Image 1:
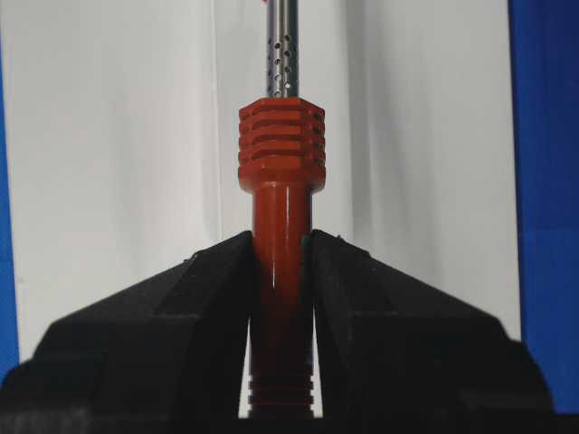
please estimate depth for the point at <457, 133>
The camera is 276 millimeters from the point at <457, 133>.

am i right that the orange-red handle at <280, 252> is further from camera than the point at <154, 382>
Yes.

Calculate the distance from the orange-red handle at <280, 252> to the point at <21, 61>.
Just about 163 millimeters.

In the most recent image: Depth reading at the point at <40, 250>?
Approximately 245 millimeters.

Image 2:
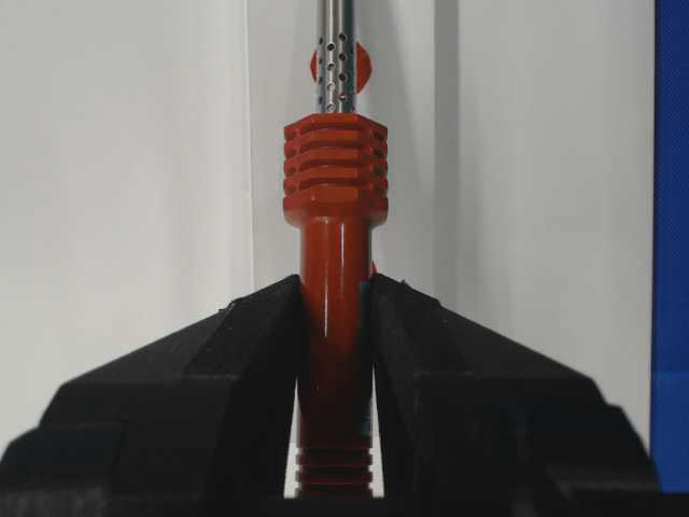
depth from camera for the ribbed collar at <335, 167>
153 millimeters or so.

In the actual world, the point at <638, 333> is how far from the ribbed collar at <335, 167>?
Somewhere around 153 millimeters.

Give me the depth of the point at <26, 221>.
I'd say 213 millimeters.

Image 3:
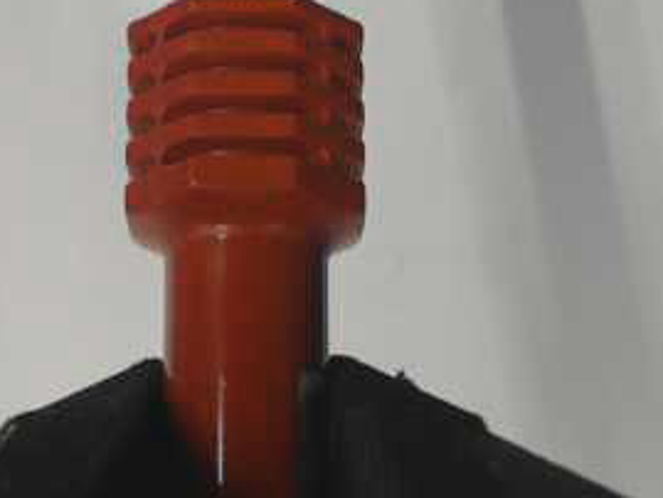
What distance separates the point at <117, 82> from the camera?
253 millimeters.

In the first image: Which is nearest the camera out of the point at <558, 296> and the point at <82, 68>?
It's the point at <82, 68>.

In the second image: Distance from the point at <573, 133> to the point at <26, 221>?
My estimate is 181 millimeters.

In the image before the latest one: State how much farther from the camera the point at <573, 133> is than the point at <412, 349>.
Looks like 147 millimeters.

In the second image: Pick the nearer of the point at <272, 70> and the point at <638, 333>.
The point at <272, 70> is closest.

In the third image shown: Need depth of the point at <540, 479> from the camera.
105 millimeters or so.

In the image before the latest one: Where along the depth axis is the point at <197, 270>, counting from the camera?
Roughly 223 millimeters.

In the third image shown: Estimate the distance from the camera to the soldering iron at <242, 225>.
About 152 millimeters.

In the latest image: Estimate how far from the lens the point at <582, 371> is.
The point at <582, 371> sits about 262 millimeters away.

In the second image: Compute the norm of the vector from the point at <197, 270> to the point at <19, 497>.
That's roughly 160 millimeters.

